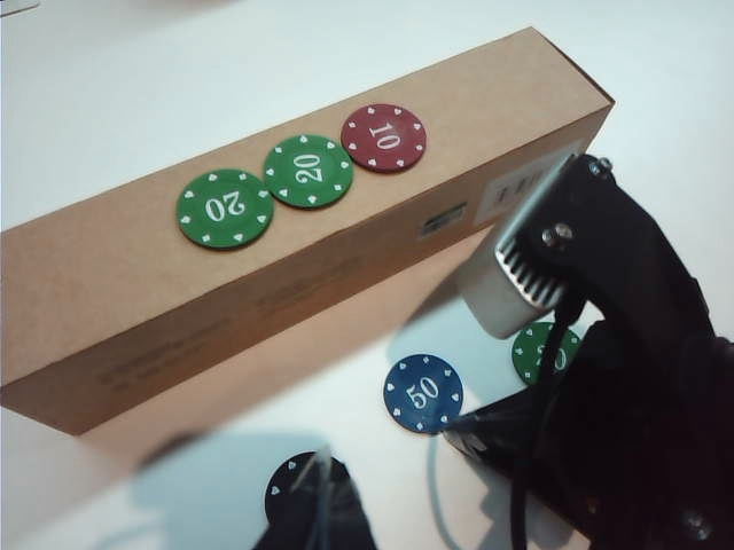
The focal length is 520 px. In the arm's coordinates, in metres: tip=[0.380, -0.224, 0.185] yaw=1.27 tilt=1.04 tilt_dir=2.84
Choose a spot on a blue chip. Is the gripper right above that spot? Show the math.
Blue chip: at (424, 392)
Where the gripper would land: (351, 543)
Error right in the image ~ 0.033 m
Error up in the image ~ 0.066 m
Image right, in the arm's axes = (cos(yaw), sin(yaw)) = (cos(1.27), sin(1.27)) = (0.296, 0.955)
Image up, in the arm's axes = (-sin(yaw), cos(yaw)) = (-0.955, 0.296)
Move = error right * image right + error up * image up = 0.033 * (0.296, 0.955) + 0.066 * (-0.955, 0.296) = (-0.053, 0.051) m
Target = tip + move = (0.380, -0.224) + (-0.053, 0.051) = (0.327, -0.173) m
Distance to move = sqrt((-0.053)**2 + 0.051**2) = 0.074 m
Lined up (within 0.02 m)? 0.074 >= 0.02, so no
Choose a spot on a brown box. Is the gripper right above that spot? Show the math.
Brown box: at (118, 308)
Where the gripper would land: (351, 543)
Error right in the image ~ -0.088 m
Error up in the image ~ 0.072 m
Image right, in the arm's axes = (cos(yaw), sin(yaw)) = (cos(1.27), sin(1.27)) = (0.296, 0.955)
Image up, in the arm's axes = (-sin(yaw), cos(yaw)) = (-0.955, 0.296)
Move = error right * image right + error up * image up = -0.088 * (0.296, 0.955) + 0.072 * (-0.955, 0.296) = (-0.095, -0.063) m
Target = tip + move = (0.380, -0.224) + (-0.095, -0.063) = (0.285, -0.287) m
Distance to move = sqrt((-0.095)**2 + (-0.063)**2) = 0.114 m
Lined up (within 0.02 m)? 0.114 >= 0.02, so no
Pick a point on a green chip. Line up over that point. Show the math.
Green chip: at (225, 206)
Where the gripper would land: (351, 543)
Error right in the image ~ -0.055 m
Error up in the image ~ 0.118 m
Image right, in the arm's axes = (cos(yaw), sin(yaw)) = (cos(1.27), sin(1.27)) = (0.296, 0.955)
Image up, in the arm's axes = (-sin(yaw), cos(yaw)) = (-0.955, 0.296)
Move = error right * image right + error up * image up = -0.055 * (0.296, 0.955) + 0.118 * (-0.955, 0.296) = (-0.129, -0.018) m
Target = tip + move = (0.380, -0.224) + (-0.129, -0.018) = (0.251, -0.242) m
Distance to move = sqrt((-0.129)**2 + (-0.018)**2) = 0.130 m
Lined up before the move (within 0.02 m)? 0.130 >= 0.02, so no
